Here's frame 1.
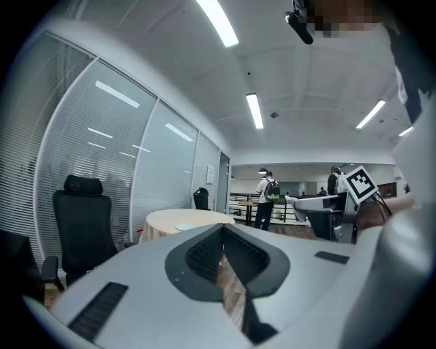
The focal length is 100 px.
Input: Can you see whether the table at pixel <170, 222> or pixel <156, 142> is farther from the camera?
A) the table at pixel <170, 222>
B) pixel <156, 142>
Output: B) pixel <156, 142>
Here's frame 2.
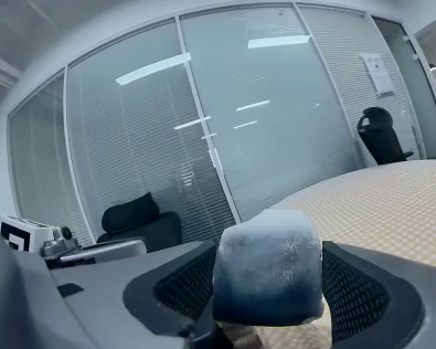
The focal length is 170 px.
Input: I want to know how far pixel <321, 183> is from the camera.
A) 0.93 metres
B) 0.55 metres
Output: A) 0.93 metres
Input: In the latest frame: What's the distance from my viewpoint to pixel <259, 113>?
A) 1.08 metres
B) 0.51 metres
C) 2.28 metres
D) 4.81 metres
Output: A) 1.08 metres
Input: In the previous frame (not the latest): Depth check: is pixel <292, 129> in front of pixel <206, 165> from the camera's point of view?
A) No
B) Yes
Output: A) No
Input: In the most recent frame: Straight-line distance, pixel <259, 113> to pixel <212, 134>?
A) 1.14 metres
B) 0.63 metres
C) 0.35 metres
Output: C) 0.35 metres
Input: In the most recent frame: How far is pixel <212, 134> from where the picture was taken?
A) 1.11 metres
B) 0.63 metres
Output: A) 1.11 metres
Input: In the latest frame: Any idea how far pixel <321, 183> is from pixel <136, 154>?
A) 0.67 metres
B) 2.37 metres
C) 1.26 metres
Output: C) 1.26 metres
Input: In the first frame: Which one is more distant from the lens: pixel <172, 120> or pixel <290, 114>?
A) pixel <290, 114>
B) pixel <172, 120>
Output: A) pixel <290, 114>
